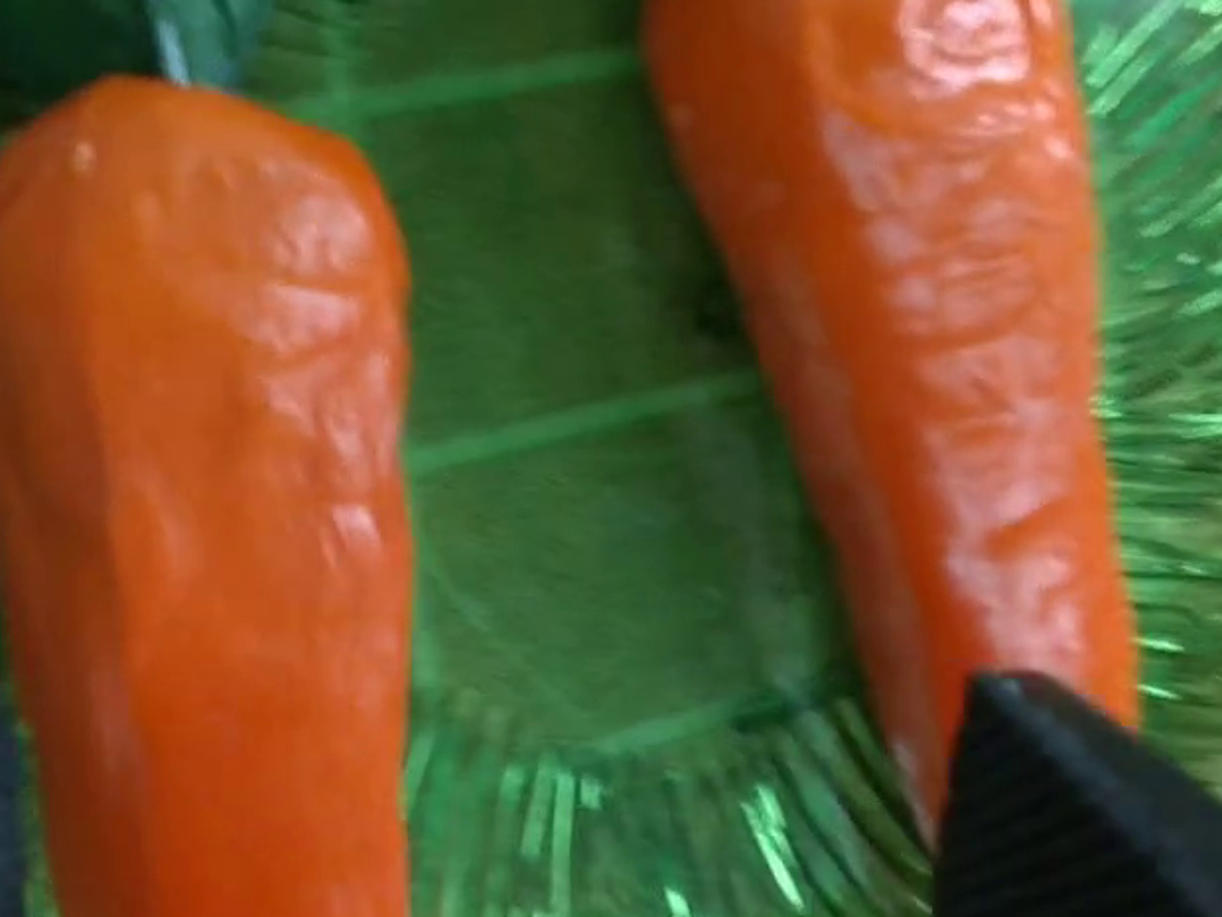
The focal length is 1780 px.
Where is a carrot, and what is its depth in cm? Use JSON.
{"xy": [860, 52], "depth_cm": 16.7}
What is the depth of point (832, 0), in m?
0.167
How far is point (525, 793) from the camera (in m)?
0.204
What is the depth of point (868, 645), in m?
0.210
